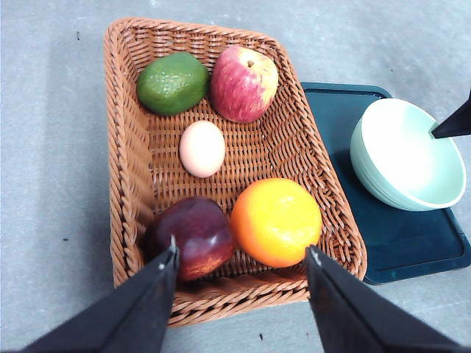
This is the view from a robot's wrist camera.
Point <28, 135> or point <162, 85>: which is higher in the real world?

point <162, 85>

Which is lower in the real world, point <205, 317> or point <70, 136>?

point <70, 136>

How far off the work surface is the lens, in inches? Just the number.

11.8

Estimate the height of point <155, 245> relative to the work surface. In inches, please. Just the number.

2.2

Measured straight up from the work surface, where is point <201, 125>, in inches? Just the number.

2.0

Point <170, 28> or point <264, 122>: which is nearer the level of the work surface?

point <264, 122>

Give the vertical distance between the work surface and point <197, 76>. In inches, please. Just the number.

2.4

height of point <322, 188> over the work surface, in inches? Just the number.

2.2

